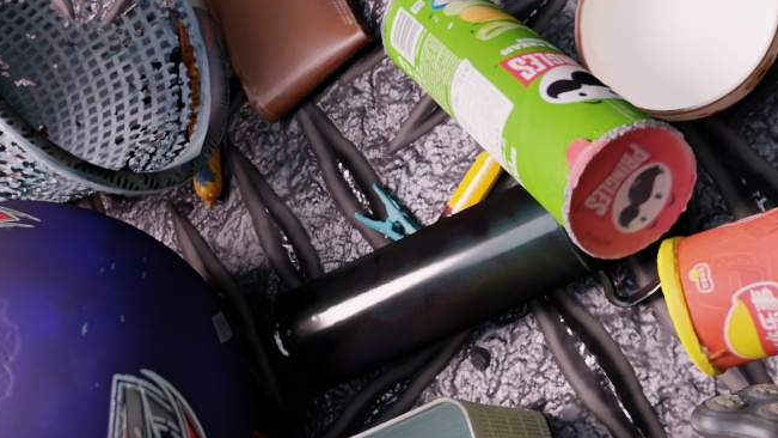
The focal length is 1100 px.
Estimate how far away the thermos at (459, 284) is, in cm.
64.4
